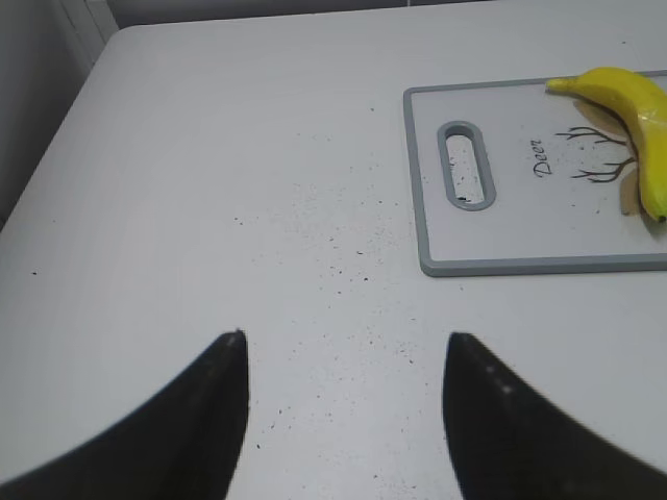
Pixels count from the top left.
Operator: Left or right of the gripper: the plastic banana located at (626, 93)?
(A) right (B) left
Robot: A
Operator: How far ahead along the tool axis is the plastic banana located at (626, 93) from the TCP?
(A) 0.358 m (B) 0.686 m
Robot: A
